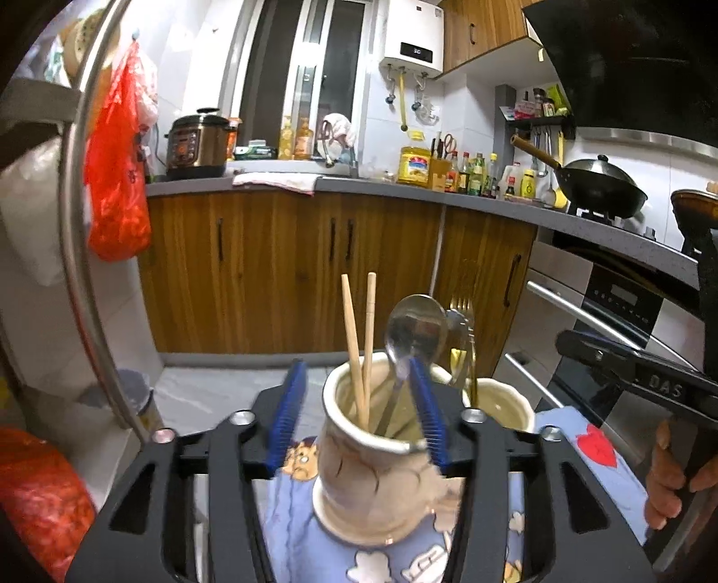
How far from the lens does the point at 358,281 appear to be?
106.3cm

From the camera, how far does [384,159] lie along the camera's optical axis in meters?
1.372

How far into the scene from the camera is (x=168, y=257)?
2.730ft

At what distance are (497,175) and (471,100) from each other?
0.460 m

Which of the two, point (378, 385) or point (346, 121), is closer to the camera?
point (378, 385)

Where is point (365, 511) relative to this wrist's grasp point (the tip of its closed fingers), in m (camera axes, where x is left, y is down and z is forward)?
(-0.004, 0.097, 0.001)

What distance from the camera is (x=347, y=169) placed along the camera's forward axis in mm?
1274

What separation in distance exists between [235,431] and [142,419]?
26.64 inches

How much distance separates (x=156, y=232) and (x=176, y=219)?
0.095 metres

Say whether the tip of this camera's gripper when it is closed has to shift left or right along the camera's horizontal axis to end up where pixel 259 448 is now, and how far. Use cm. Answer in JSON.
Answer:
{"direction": "left", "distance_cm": 2.8}

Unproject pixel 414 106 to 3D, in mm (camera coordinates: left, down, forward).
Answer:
(-317, -1091, 1297)

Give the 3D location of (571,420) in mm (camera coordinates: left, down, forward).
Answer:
(-320, 188, 294)

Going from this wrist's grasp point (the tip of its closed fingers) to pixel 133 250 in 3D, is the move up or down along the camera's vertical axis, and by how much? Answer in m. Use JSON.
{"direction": "up", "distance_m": 0.169}

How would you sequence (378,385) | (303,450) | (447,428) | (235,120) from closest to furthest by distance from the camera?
(447,428) → (378,385) → (303,450) → (235,120)

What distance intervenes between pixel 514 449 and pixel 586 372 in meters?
0.613

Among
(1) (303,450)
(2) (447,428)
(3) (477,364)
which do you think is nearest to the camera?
(2) (447,428)

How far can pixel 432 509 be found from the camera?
0.597 ft

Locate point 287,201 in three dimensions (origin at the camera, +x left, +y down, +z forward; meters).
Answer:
(0.244, -0.325, 0.880)

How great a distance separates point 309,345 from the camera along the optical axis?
1128 mm

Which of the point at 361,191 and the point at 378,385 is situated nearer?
the point at 378,385

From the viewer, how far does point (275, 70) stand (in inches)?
46.28

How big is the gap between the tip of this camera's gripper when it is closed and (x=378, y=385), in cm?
5.5

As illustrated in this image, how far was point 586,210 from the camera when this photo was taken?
64.5 cm

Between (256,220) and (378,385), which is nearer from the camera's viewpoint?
(378,385)

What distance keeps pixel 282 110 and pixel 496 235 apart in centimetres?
136.1

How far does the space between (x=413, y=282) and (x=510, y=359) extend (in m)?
0.559

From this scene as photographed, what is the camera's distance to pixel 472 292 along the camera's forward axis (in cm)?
87.8
